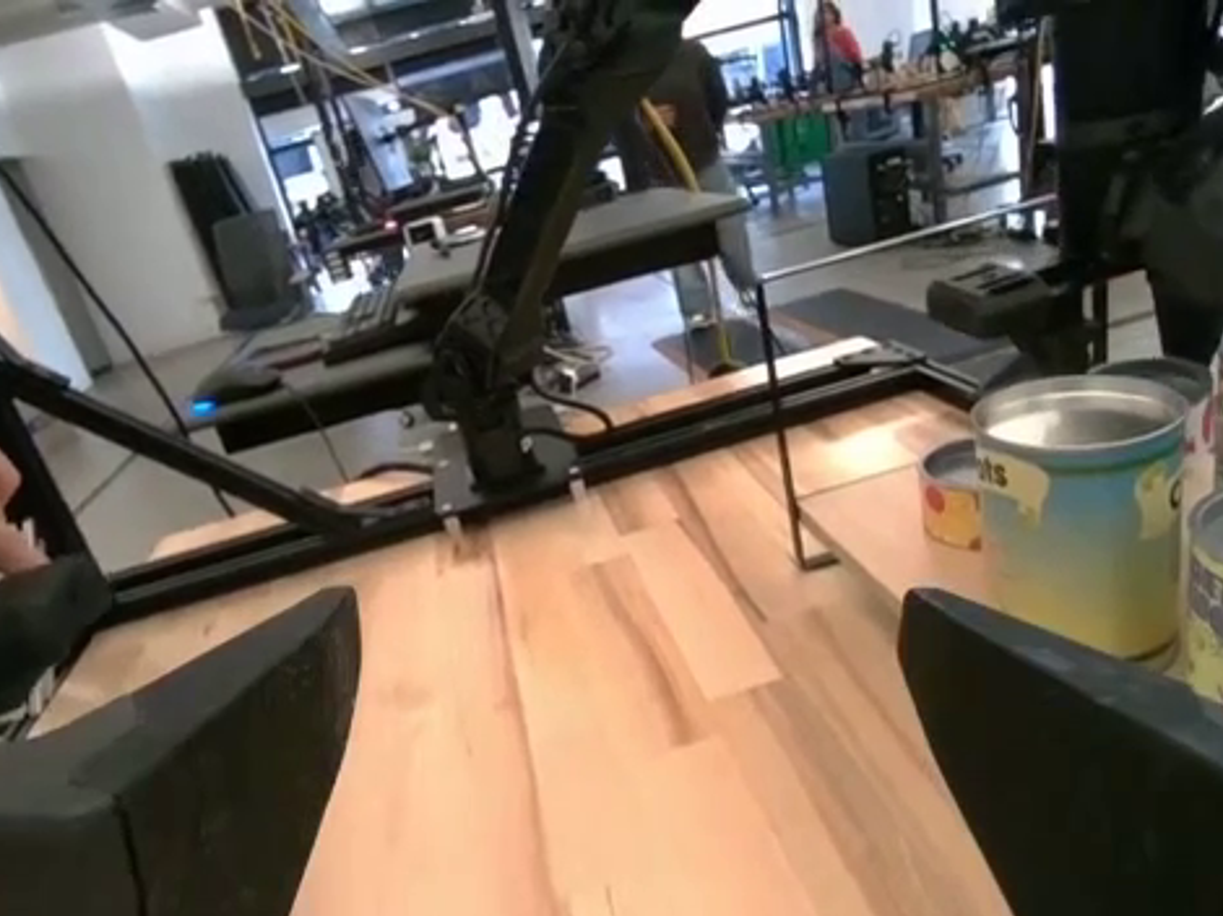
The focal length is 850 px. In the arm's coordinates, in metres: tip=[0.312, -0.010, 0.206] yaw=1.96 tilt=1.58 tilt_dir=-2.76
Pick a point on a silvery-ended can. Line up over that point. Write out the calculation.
Silvery-ended can: at (1075, 433)
Going straight down, the gripper lands: below the image
Error right in the image ≈ 0.163 m
Error up in the image ≈ 0.196 m
Image right, in the arm's axes = (cos(yaw), sin(yaw)) = (cos(1.96), sin(1.96)) = (-0.379, 0.925)
Image up, in the arm's axes = (-sin(yaw), cos(yaw)) = (-0.925, -0.379)
Move = error right × image right + error up × image up = 0.163 × (-0.379, 0.925) + 0.196 × (-0.925, -0.379) = (-0.243, 0.076) m
Target = tip + move = (0.312, -0.010) + (-0.243, 0.076) = (0.069, 0.066) m
Length of the move = √((-0.243)² + 0.076²) = 0.255 m
Already lined up (within 0.02 m)? 0.255 ≥ 0.02, so no
